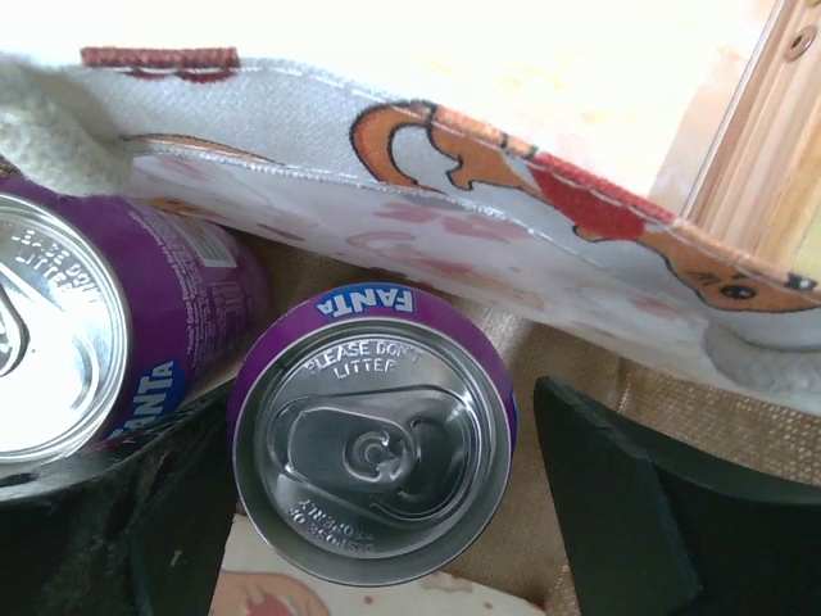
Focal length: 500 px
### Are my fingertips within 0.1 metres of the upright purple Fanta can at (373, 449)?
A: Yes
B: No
A

